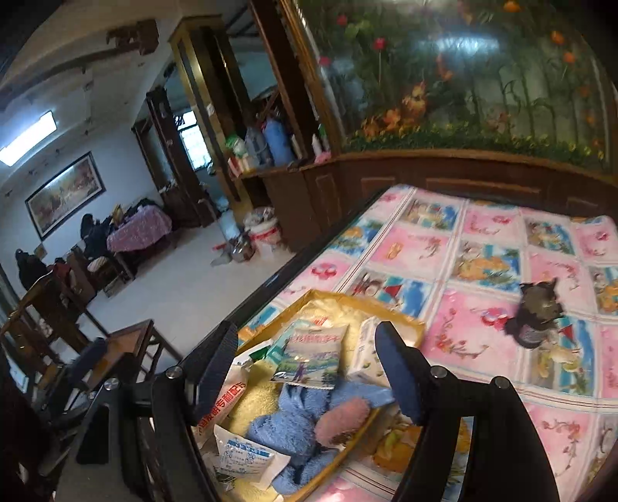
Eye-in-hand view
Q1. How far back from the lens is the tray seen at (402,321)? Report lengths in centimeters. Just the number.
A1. 24.9

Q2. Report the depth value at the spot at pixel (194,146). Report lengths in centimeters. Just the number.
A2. 417.9

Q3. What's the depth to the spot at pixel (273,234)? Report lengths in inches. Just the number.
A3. 76.6

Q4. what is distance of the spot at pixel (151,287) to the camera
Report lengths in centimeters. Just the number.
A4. 238.6

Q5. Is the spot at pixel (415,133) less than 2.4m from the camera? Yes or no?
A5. Yes

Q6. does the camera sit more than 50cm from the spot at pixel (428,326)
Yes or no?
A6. No

